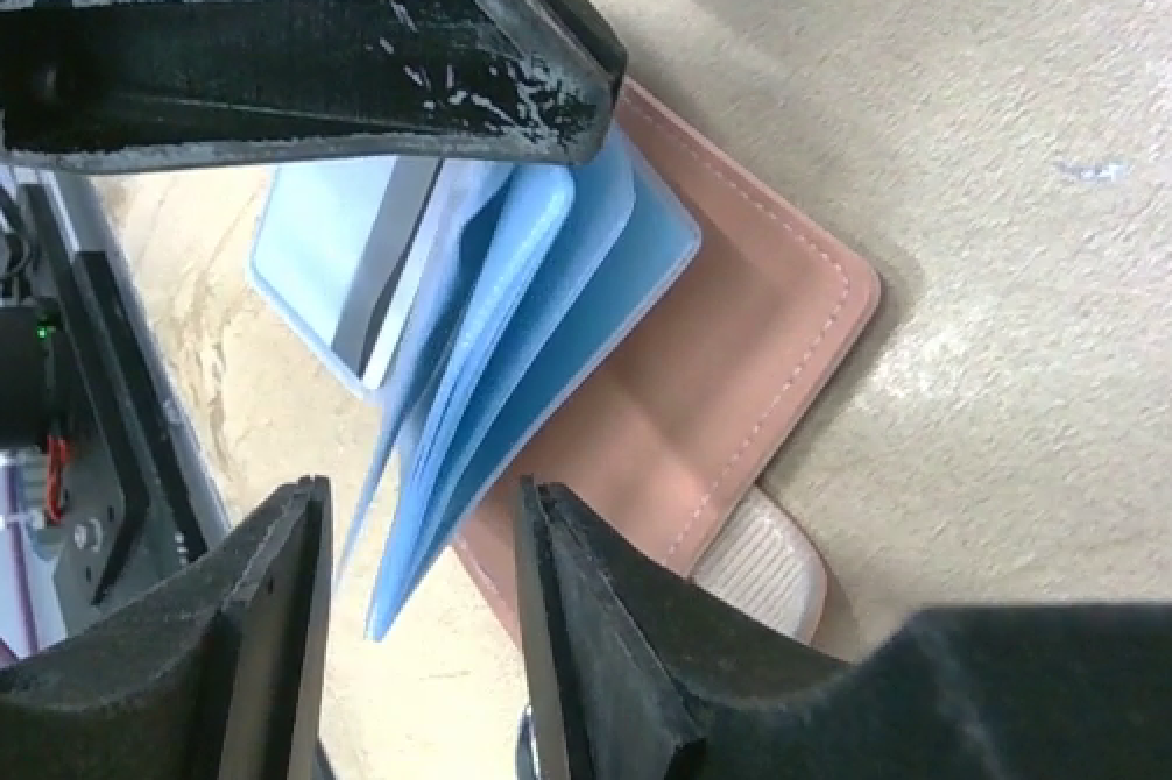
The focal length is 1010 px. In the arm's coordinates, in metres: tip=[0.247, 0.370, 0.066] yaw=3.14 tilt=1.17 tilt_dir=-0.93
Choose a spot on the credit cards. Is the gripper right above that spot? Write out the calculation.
Credit cards: pixel (527, 329)
Where the gripper would land: (669, 491)
Offset right in the image ≈ 0.002 m
Offset up in the image ≈ 0.028 m
Image right, in the arm's axes = (cos(yaw), sin(yaw)) = (cos(3.14), sin(3.14)) = (-1.000, 0.002)
Image up, in the arm's axes = (-sin(yaw), cos(yaw)) = (-0.002, -1.000)
Move = offset right × image right + offset up × image up = 0.002 × (-1.000, 0.002) + 0.028 × (-0.002, -1.000) = (-0.002, -0.028) m
New position = tip + move = (0.247, 0.370) + (-0.002, -0.028) = (0.245, 0.342) m
Length of the move = √((-0.002)² + (-0.028)²) = 0.028 m
Lined up (within 0.02 m)? 0.028 ≥ 0.02, so no
